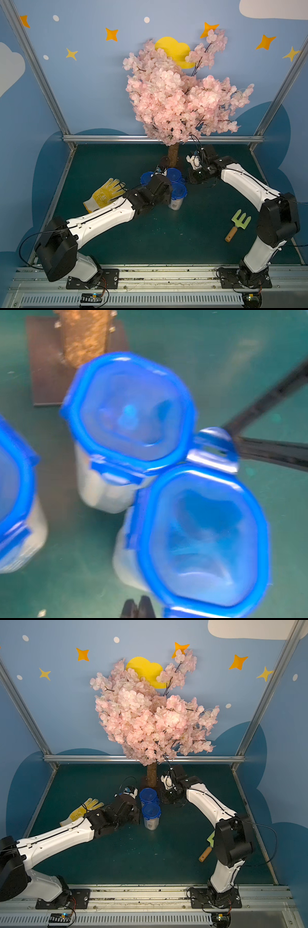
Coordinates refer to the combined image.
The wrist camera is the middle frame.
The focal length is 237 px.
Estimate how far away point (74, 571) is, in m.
0.244
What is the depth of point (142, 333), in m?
0.376
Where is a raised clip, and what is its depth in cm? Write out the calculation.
Location: (215, 445)
Endpoints: (193, 441), (238, 455)
Size in pixels = sqrt((238 - 193)**2 + (455 - 441)**2) = 47 px
Real size ~ 2.9 cm
Depth = focal length * real size / size in pixels = 237 * 2.9 / 47 = 14.6 cm
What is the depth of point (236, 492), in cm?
14.7
